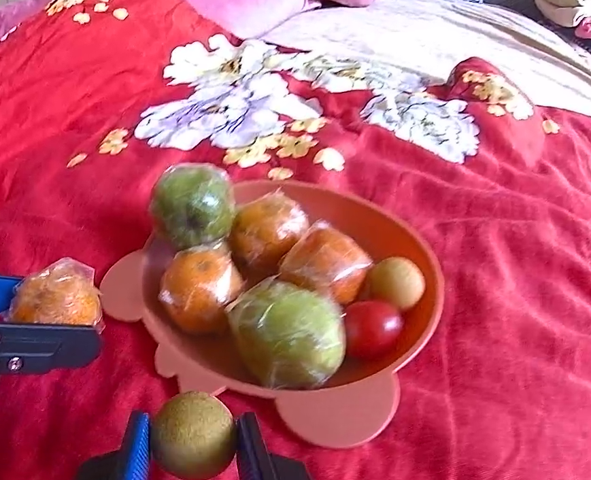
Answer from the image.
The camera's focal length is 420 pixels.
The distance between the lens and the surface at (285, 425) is 15 cm.
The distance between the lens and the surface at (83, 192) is 27 cm.
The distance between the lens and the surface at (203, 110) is 37 cm.
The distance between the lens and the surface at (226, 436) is 11 cm.
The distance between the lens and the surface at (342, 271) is 19 cm.
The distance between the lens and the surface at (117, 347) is 18 cm.
